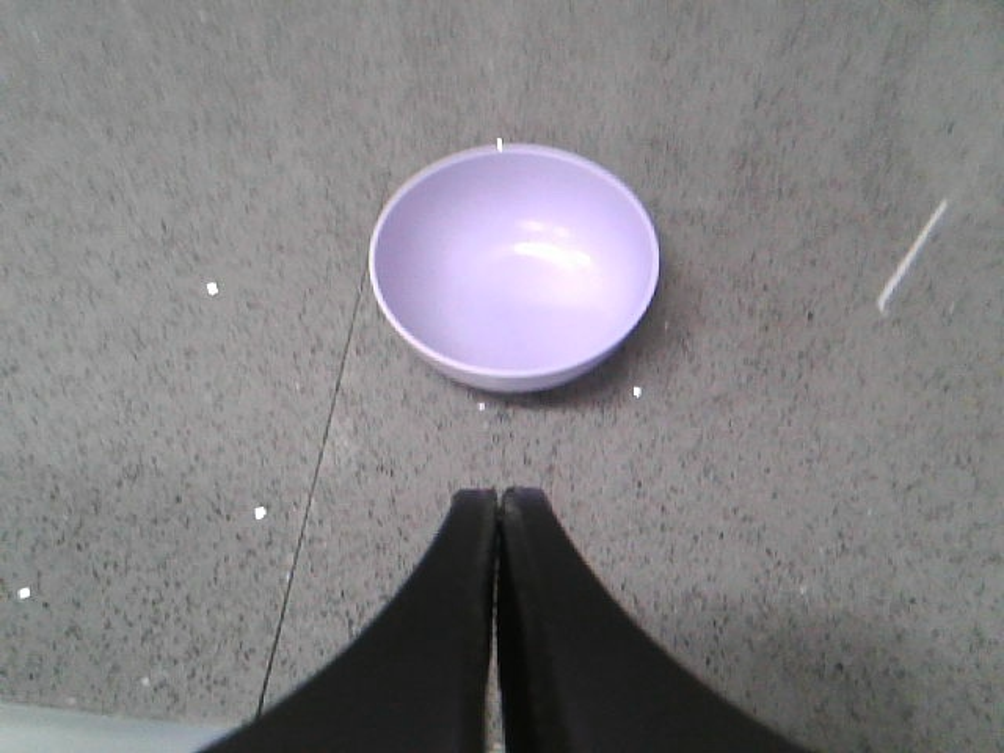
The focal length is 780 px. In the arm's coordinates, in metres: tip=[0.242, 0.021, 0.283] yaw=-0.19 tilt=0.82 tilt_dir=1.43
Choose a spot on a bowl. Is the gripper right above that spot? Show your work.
Bowl: pixel (513, 254)
Spot straight below the gripper: (510, 663)
Offset right in the picture ≈ 0.001 m
Offset up in the picture ≈ 0.201 m
Picture right, in the arm's axes = (cos(yaw), sin(yaw)) = (cos(-0.19), sin(-0.19)) = (0.982, -0.189)
Picture up, in the arm's axes = (-sin(yaw), cos(yaw)) = (0.189, 0.982)
Move = offset right × picture right + offset up × picture up = 0.001 × (0.982, -0.189) + 0.201 × (0.189, 0.982) = (0.039, 0.197) m
New position = tip + move = (0.242, 0.021) + (0.039, 0.197) = (0.281, 0.218) m
Distance to move = √(0.039² + 0.197²) = 0.201 m
Lined up (within 0.02 m)? 0.201 ≥ 0.02, so no
